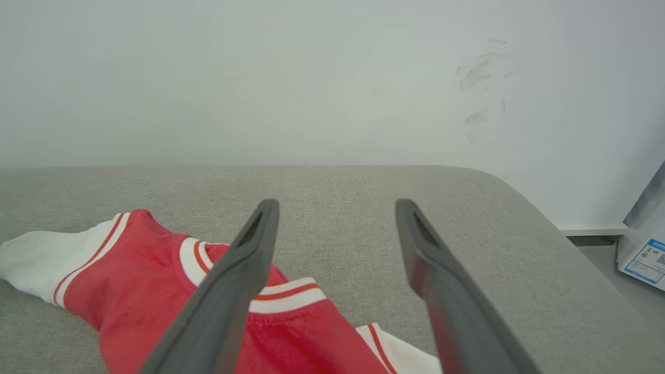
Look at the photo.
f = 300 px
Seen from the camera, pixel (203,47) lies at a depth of 50.7 cm.
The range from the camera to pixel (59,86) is 53.0 cm.
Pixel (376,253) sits 28.7 cm from the camera.
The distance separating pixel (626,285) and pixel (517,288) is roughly 71.3 cm.
